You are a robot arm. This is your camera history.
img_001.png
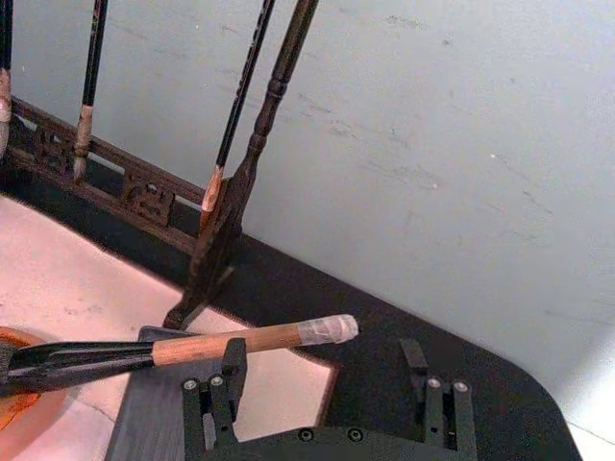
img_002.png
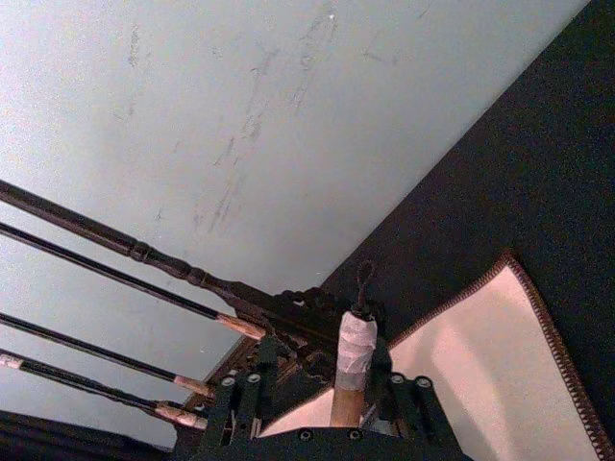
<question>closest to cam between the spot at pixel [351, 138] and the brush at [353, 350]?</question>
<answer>brush at [353, 350]</answer>
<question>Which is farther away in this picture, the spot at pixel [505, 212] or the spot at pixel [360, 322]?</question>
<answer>spot at pixel [505, 212]</answer>
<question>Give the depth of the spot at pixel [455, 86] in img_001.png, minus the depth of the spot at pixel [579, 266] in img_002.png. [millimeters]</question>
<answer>183</answer>
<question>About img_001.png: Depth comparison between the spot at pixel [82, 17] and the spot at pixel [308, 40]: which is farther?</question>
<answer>spot at pixel [82, 17]</answer>
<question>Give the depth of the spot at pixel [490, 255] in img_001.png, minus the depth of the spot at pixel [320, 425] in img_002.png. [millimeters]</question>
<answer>72</answer>
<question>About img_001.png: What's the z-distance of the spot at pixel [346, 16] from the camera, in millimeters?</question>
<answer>381</answer>
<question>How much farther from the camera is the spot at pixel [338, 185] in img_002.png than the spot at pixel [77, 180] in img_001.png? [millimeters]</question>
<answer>75</answer>
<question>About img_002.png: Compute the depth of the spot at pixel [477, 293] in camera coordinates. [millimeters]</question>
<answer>245</answer>
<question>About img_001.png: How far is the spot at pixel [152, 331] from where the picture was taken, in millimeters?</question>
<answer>243</answer>
